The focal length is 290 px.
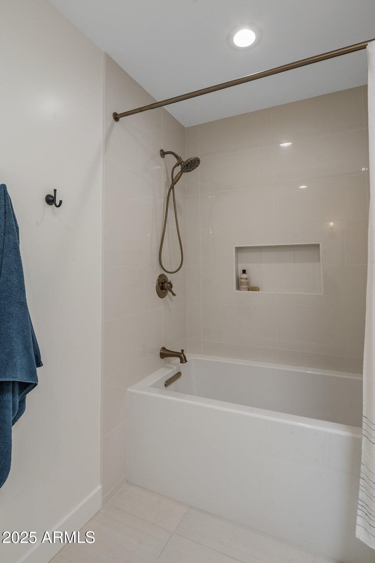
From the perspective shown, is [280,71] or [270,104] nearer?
[280,71]

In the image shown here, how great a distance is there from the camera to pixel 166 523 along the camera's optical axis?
1464 millimetres

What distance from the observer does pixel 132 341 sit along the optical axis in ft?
5.91

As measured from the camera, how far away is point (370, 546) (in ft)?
3.51

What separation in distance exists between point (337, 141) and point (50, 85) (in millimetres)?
1798

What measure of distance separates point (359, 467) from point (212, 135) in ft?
7.86

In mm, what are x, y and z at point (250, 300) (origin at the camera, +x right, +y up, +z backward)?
(501, -151, -2289)

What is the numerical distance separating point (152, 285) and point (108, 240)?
20.5 inches

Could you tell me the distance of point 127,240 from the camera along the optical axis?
1765mm

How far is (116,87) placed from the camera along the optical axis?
169cm

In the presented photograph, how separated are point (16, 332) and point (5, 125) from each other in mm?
772

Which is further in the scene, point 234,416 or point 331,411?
point 331,411

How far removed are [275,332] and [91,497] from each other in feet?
5.08

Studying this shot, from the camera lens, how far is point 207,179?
2432 mm

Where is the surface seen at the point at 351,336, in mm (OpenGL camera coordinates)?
(1126, -381, -1979)

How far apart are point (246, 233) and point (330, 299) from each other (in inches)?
30.9

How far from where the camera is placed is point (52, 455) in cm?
128

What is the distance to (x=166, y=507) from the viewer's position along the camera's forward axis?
157cm

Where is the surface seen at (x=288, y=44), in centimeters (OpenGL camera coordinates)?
(55, 130, -158)

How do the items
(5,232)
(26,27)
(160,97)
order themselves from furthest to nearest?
(160,97) > (26,27) > (5,232)

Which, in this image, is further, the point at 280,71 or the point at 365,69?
the point at 365,69

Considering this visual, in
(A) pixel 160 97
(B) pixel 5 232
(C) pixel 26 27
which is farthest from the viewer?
(A) pixel 160 97

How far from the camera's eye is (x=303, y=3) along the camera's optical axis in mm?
1331
